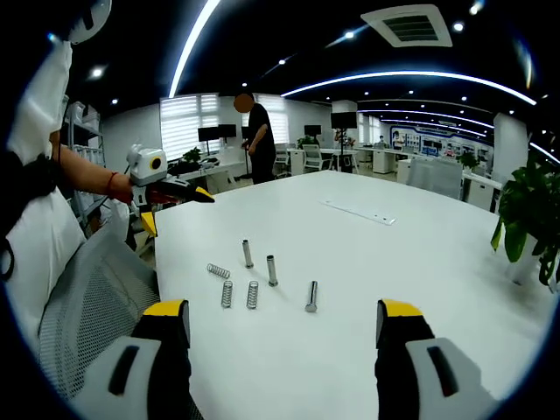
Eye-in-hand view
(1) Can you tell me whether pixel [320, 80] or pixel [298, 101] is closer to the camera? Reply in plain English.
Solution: Pixel [320, 80] is in front.
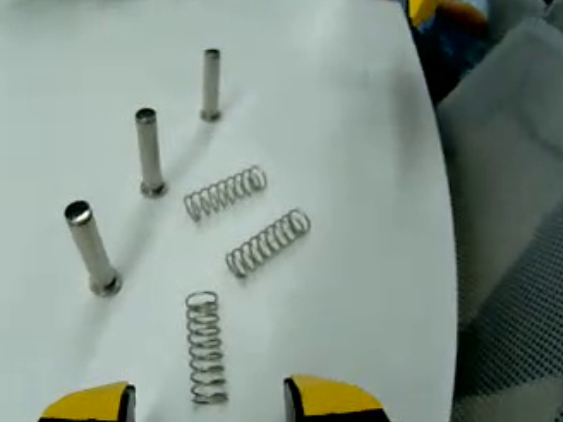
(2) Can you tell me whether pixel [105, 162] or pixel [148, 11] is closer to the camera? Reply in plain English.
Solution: Pixel [105, 162] is in front.
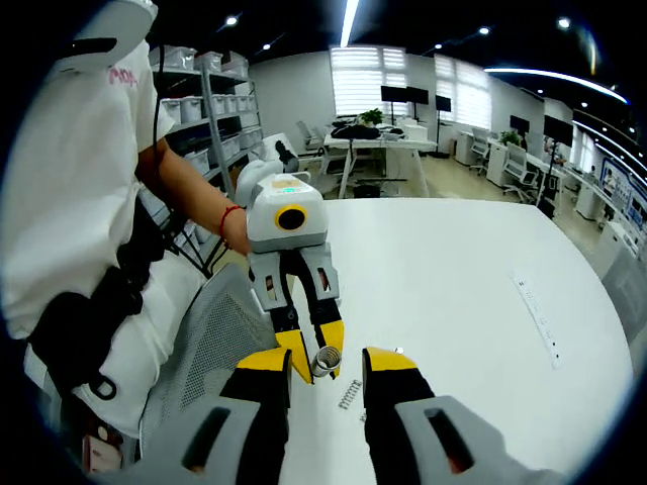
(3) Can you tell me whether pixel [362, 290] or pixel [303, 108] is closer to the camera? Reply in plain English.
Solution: Pixel [362, 290] is in front.
